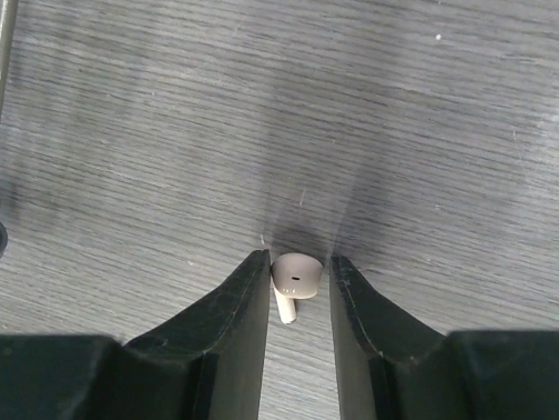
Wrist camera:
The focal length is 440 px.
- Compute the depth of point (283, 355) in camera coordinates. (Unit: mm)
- It's about 174mm away.
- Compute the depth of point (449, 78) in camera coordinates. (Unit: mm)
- It's about 115mm away.
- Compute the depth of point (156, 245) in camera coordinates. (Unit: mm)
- It's about 169mm away.
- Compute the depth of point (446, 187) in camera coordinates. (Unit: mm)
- It's about 127mm away.
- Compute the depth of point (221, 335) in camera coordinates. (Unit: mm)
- It's about 79mm away.
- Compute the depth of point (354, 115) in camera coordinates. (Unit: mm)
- It's about 127mm away.
